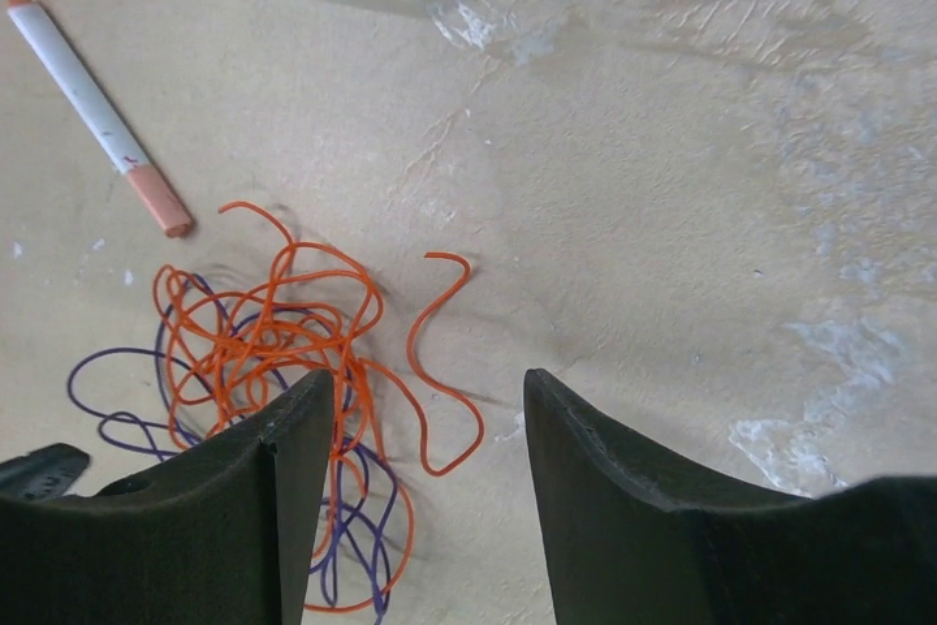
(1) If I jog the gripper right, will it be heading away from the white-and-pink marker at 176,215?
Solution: Yes.
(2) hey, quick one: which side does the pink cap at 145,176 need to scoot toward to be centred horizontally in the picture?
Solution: right
